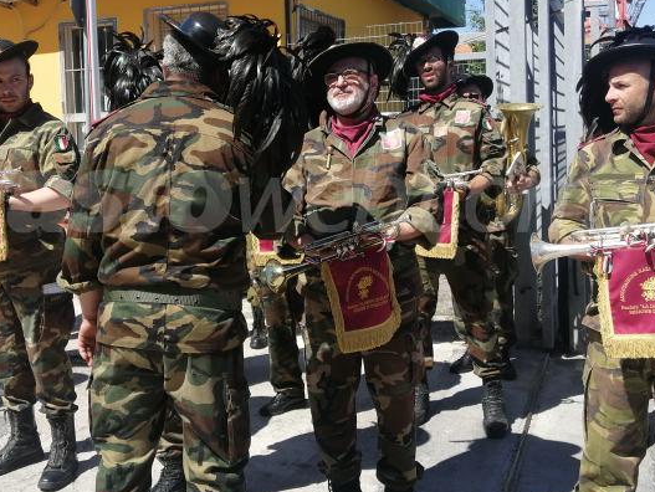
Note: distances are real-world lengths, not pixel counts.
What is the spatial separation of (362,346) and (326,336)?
0.72 feet

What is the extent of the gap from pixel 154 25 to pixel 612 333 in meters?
8.68

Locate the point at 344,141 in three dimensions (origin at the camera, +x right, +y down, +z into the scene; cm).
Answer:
(8, -47, 329)

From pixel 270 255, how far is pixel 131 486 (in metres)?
2.41

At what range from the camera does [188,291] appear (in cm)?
244

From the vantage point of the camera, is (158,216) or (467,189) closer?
(158,216)

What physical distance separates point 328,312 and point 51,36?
358 inches

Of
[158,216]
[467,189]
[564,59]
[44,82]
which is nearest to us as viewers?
[158,216]

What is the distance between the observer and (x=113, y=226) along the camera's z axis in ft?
7.98

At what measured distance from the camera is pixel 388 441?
10.4ft

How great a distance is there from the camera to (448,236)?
14.3 feet

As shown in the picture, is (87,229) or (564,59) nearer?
(87,229)

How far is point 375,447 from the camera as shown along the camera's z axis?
14.1 feet

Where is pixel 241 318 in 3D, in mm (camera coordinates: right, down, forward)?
(-309, 258, 2629)

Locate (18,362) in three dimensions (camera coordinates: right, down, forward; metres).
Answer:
(-1.63, 0.61, 3.80)

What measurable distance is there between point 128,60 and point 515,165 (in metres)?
2.58

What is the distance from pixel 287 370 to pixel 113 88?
2194mm

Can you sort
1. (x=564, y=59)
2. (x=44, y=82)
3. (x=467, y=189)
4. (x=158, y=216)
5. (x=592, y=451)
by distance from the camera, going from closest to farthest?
(x=158, y=216), (x=592, y=451), (x=467, y=189), (x=564, y=59), (x=44, y=82)

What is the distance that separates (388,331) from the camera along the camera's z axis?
302 cm

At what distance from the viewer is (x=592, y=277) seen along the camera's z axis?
2.90 metres

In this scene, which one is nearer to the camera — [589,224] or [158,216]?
[158,216]

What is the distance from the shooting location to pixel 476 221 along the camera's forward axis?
462 cm

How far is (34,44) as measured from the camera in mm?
3765
